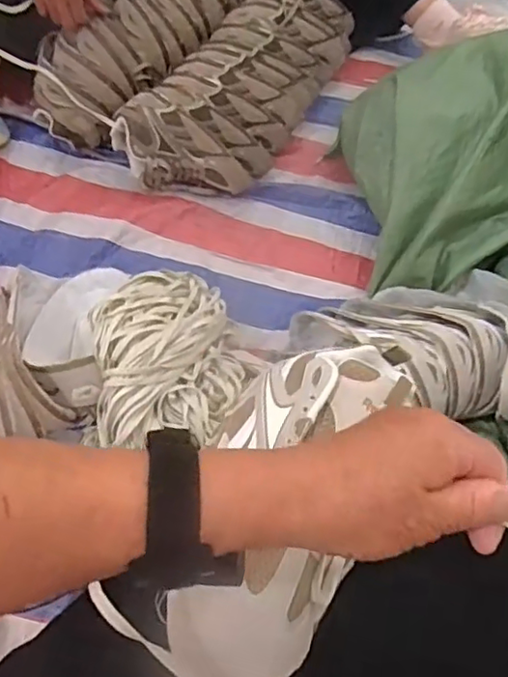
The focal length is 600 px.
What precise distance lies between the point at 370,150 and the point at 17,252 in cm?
59.3

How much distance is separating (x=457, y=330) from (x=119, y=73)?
0.71m

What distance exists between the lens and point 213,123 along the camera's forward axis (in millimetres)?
947

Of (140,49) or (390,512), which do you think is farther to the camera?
(140,49)

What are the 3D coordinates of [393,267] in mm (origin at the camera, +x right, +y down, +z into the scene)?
(213, -108, 917)

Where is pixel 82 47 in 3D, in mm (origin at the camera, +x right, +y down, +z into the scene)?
(-287, -487, 995)

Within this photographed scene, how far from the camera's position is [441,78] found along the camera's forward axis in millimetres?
918

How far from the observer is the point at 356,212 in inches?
40.73

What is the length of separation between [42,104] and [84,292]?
13.40 inches

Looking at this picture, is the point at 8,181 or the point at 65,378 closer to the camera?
the point at 65,378

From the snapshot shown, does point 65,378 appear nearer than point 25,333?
Yes

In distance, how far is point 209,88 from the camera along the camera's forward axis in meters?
0.96

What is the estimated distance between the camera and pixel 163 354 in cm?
73.9

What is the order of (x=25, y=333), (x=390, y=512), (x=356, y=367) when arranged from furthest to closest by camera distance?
(x=25, y=333) → (x=356, y=367) → (x=390, y=512)

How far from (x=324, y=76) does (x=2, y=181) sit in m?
0.62

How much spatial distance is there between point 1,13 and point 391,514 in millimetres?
1076

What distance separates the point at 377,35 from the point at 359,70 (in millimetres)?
113

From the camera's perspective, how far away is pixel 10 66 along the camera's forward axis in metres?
1.02

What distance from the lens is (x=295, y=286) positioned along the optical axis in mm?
968

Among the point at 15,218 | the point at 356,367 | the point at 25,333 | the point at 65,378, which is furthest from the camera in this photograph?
the point at 15,218

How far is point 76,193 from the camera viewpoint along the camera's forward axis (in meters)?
1.03

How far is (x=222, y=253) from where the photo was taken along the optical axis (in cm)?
100.5

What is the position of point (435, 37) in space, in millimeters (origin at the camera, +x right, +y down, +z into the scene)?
(342, -569, 1129)
